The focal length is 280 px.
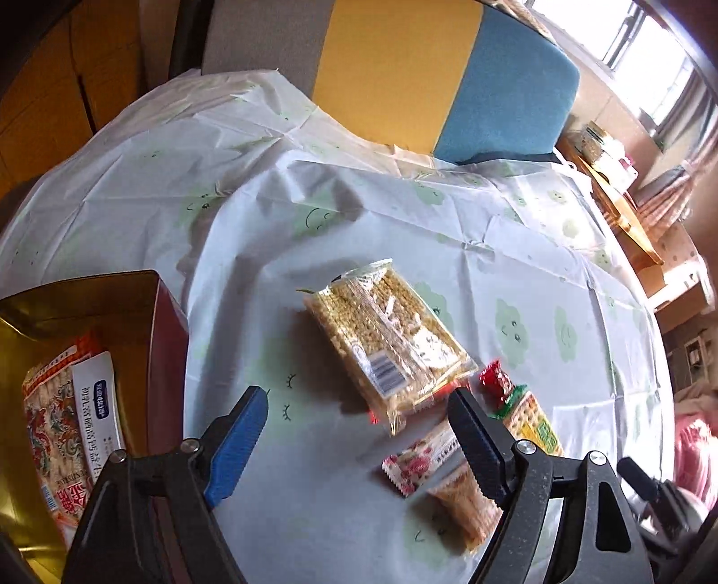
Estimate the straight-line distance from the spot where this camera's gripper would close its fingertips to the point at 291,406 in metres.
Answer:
0.06

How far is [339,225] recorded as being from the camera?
23.0 cm

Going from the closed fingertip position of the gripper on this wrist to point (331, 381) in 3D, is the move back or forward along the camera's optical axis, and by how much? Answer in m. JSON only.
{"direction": "forward", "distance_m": 0.050}

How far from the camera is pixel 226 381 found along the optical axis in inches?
6.47

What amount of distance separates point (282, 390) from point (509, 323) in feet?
0.70

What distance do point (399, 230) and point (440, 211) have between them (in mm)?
72

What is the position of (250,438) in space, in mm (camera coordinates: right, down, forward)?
(-39, 46, 89)

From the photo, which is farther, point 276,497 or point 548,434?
point 548,434

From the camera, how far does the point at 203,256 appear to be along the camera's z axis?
192 mm

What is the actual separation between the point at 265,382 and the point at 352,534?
11.8cm

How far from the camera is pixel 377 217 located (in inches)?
9.49

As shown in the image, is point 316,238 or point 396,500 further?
point 316,238

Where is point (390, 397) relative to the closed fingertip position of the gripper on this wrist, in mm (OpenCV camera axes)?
(19, 11, 16)

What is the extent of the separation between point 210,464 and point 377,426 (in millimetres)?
130

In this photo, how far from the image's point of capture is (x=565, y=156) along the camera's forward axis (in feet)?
2.26

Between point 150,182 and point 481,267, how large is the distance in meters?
0.38

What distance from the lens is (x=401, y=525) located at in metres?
0.15

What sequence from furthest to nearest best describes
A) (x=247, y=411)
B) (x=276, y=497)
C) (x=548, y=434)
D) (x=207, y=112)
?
1. (x=207, y=112)
2. (x=548, y=434)
3. (x=276, y=497)
4. (x=247, y=411)

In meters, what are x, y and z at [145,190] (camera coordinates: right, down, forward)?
(-0.240, -0.140, 0.221)

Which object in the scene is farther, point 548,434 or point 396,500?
point 548,434

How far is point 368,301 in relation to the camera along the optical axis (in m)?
0.18

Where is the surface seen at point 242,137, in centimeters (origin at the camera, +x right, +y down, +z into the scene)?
(-15.6, -24.0, 29.6)

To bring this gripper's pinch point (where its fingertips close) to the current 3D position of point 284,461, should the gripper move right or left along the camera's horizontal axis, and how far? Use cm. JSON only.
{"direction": "left", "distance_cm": 4.5}

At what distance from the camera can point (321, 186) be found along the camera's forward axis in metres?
0.26

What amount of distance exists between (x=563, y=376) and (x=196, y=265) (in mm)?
368

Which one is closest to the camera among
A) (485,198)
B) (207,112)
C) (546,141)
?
(207,112)

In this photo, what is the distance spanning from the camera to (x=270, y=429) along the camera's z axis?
15.8 cm
